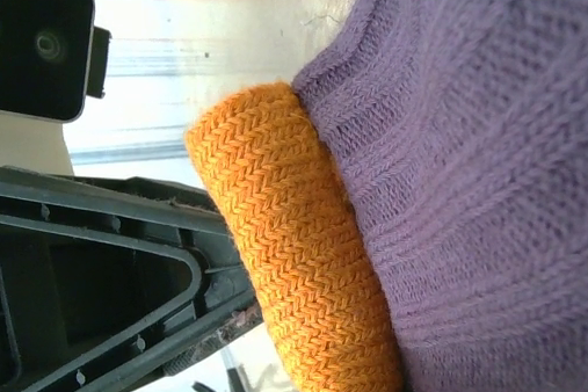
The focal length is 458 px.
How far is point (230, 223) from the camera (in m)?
0.08
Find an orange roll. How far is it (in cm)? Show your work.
Position in the image: (294, 249)
Edge pixels: (268, 332), (380, 289)
Size in pixels = sqrt((380 - 268)**2 + (332 - 289)**2) = 120 px
True size ~ 2.2 cm
Distance from the camera = focal length * true size / size in pixels = 458 * 2.2 / 120 = 8.4 cm
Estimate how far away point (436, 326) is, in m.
0.07
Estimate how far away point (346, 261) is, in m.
0.08
